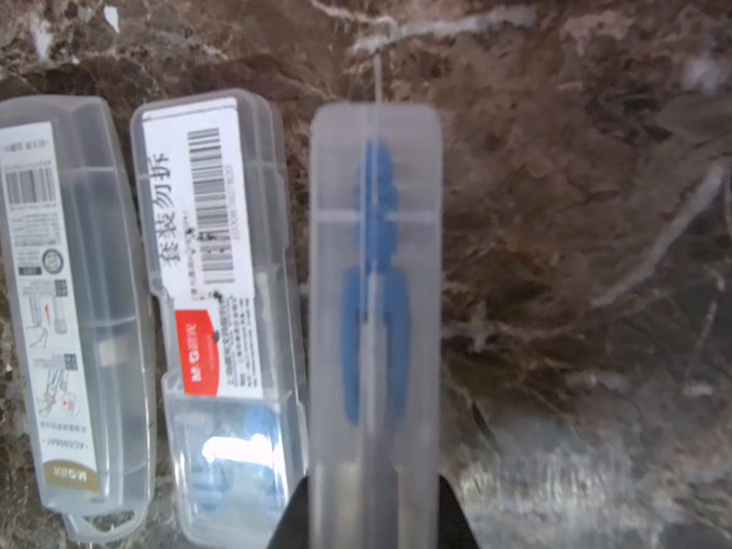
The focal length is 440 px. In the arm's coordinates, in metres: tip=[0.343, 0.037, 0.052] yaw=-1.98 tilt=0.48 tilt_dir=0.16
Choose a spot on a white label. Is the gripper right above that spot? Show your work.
White label: pixel (195, 198)
Going straight down, the gripper lands at: (404, 419)
Error right in the image ≈ -0.055 m
Error up in the image ≈ 0.060 m
Image right, in the arm's axes = (cos(yaw), sin(yaw)) = (cos(-1.98), sin(-1.98)) = (-0.398, -0.917)
Image up, in the arm's axes = (-sin(yaw), cos(yaw)) = (0.917, -0.398)
Move = error right × image right + error up × image up = -0.055 × (-0.398, -0.917) + 0.060 × (0.917, -0.398) = (0.077, 0.027) m
Target = tip + move = (0.343, 0.037) + (0.077, 0.027) = (0.420, 0.064) m
Distance to move = √(0.077² + 0.027²) = 0.082 m
Lined up (within 0.02 m)? 0.082 ≥ 0.02, so no
